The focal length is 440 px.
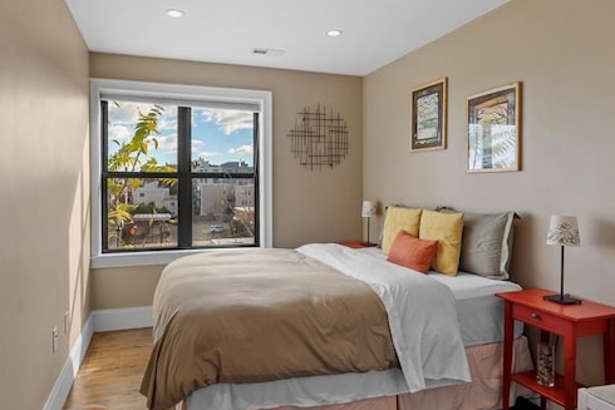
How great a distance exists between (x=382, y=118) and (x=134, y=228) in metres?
2.76

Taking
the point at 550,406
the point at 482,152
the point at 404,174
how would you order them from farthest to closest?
the point at 404,174, the point at 482,152, the point at 550,406

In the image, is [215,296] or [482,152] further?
[482,152]

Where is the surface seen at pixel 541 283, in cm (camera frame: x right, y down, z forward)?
(145, 49, 277)

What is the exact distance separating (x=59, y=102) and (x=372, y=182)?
3072 millimetres

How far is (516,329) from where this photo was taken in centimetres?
276

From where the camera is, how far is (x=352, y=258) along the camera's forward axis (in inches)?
126

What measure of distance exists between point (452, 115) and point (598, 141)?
48.9 inches

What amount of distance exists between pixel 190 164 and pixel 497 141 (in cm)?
293

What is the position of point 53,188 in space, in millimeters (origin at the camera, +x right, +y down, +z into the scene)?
(-1545, -101, 2657)

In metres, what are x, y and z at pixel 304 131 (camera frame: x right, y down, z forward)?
(-0.03, -0.81, 4.72)

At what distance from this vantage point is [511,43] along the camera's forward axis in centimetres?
292

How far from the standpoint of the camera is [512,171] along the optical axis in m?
2.93

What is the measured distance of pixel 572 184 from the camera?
2.53 meters

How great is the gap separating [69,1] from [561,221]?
11.0 ft

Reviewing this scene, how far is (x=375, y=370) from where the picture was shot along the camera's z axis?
2304 millimetres

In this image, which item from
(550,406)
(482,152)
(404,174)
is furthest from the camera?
(404,174)

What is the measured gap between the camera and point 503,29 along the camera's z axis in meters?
2.98

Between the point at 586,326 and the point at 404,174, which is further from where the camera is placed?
the point at 404,174

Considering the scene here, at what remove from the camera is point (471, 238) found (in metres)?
3.05

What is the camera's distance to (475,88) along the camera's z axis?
10.7 ft

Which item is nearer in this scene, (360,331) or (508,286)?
(360,331)

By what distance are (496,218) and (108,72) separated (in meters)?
3.58
